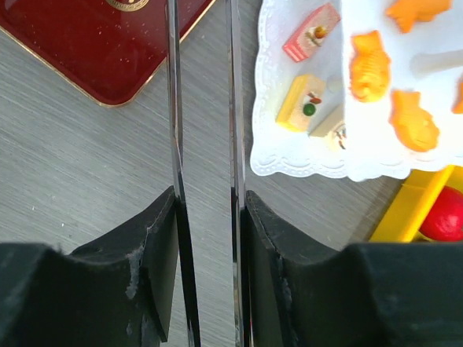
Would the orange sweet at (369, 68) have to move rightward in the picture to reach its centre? no
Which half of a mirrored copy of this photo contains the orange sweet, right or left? left
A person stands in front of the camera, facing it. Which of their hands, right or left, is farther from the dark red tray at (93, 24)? left
